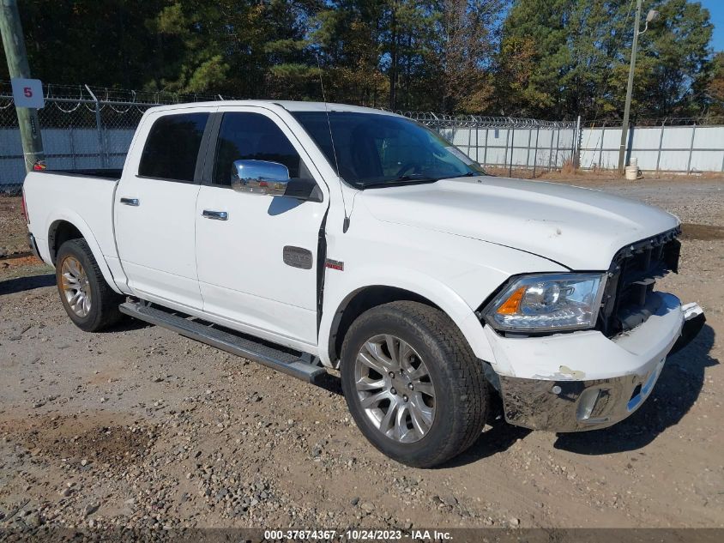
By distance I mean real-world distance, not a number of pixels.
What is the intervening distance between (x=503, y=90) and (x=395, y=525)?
1937 inches

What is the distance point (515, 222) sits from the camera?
306 cm

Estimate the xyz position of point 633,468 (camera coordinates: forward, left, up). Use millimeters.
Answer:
(3411, -1507, -1095)

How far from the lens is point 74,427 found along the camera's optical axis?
12.8 ft

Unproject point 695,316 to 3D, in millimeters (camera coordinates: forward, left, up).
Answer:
(3961, -2148, -288)

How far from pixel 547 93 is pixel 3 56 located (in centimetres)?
4005

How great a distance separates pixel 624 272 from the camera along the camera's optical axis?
334 centimetres

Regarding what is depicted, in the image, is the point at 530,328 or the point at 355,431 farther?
the point at 355,431

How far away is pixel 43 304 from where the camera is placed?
653 cm

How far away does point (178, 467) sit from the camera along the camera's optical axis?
3395mm

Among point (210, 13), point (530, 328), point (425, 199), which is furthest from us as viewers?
point (210, 13)

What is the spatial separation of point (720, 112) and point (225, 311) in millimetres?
59324

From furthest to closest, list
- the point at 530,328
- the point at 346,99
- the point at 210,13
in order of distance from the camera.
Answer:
1. the point at 346,99
2. the point at 210,13
3. the point at 530,328

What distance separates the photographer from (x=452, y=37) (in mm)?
42402

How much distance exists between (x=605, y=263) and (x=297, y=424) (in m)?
2.12

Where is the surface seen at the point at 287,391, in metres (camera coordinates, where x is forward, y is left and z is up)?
(4.41, 0.53, -0.86)

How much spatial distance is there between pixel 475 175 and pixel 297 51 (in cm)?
2926

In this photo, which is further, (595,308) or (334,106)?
(334,106)

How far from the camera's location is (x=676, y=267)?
3.93 m

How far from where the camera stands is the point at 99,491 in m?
3.17

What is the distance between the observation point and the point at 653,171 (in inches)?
1224

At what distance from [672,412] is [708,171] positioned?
30.2m

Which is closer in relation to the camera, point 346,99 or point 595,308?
point 595,308
